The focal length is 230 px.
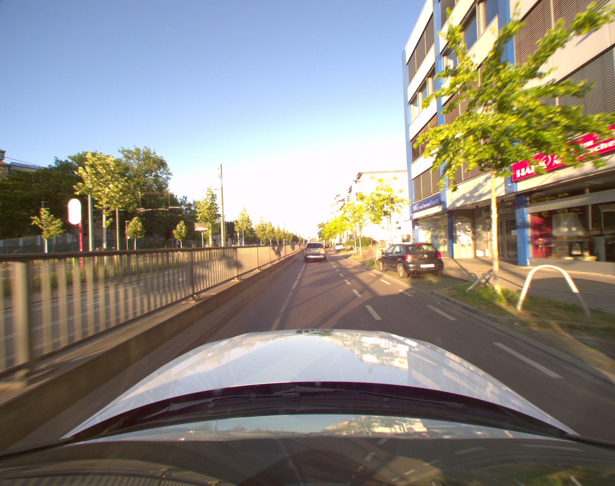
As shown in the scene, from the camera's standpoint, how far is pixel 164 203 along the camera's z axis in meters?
50.6

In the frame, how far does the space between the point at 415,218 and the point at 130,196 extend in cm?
1793

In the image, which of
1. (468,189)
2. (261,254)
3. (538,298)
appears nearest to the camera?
(538,298)

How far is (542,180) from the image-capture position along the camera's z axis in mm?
8454

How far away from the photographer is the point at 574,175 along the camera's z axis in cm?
741

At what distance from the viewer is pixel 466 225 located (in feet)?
48.0

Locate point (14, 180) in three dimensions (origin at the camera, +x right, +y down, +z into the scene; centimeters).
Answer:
(-5081, -1030, 3928)

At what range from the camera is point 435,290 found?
664 centimetres

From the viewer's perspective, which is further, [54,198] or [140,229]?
[54,198]

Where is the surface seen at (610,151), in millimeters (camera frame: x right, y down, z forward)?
(8383, -2485, 6453)

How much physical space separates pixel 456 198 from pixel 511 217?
284 cm

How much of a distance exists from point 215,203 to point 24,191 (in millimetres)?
40904

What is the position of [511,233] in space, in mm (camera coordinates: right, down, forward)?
(10413, -405, 12025)

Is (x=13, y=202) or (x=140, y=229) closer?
(x=140, y=229)

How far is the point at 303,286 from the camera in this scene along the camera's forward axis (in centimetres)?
804

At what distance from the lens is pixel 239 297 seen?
19.4 ft

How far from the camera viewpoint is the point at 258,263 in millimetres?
9410

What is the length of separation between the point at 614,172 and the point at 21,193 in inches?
2599

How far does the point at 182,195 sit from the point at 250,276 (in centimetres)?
6768

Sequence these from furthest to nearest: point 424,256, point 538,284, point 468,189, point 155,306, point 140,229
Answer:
point 140,229, point 468,189, point 424,256, point 538,284, point 155,306

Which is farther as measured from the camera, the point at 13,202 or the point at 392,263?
the point at 13,202

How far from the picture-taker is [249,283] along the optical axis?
7450 millimetres

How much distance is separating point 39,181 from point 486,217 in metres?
65.2
